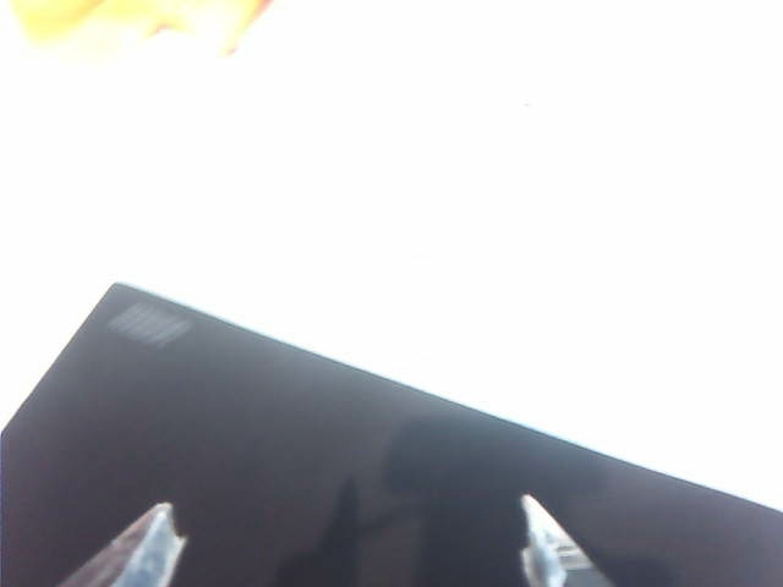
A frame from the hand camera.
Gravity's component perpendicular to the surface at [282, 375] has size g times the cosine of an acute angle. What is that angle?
1°
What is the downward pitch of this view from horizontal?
61°
